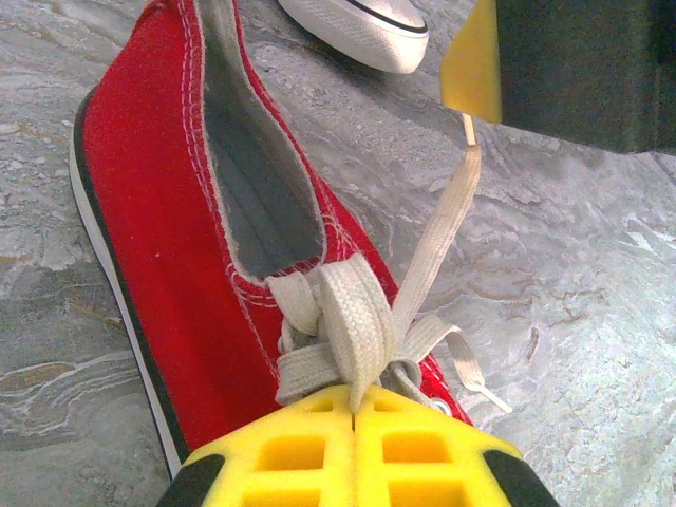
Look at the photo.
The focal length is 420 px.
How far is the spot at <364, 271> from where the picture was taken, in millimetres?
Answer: 80 millimetres
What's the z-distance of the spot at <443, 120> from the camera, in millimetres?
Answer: 296 millimetres
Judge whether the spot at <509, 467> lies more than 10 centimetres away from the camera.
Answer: nope
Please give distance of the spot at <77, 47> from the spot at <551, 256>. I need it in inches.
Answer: 11.4 inches
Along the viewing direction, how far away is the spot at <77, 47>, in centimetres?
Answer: 16.9 centimetres
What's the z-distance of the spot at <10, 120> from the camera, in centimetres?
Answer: 14.0 centimetres
